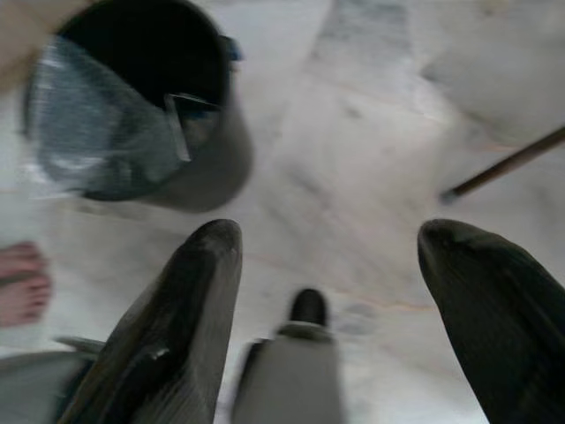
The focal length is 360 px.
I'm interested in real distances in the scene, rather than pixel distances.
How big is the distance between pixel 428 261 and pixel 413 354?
1.891 ft

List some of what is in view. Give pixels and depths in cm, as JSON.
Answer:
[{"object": "bin", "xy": [141, 105], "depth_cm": 55.3}]

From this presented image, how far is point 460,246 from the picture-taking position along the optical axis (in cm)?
7.9

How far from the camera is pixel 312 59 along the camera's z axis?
67.0cm

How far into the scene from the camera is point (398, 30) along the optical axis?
660 mm

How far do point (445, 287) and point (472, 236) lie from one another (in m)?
0.017

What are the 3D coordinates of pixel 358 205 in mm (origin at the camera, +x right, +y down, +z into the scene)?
(136, -4, 630)

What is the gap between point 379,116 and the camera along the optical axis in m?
0.646

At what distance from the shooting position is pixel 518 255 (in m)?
0.068

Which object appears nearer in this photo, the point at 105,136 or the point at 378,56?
the point at 105,136

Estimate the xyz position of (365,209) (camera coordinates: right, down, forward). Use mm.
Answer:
(147, 4, 628)

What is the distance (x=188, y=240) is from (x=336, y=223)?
56.8 centimetres

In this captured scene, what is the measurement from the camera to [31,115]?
422 mm

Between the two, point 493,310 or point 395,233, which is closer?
point 493,310

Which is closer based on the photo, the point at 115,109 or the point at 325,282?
the point at 115,109

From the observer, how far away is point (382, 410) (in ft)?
1.936

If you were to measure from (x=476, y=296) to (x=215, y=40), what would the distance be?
1.345ft

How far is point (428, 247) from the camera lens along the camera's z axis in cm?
9.4
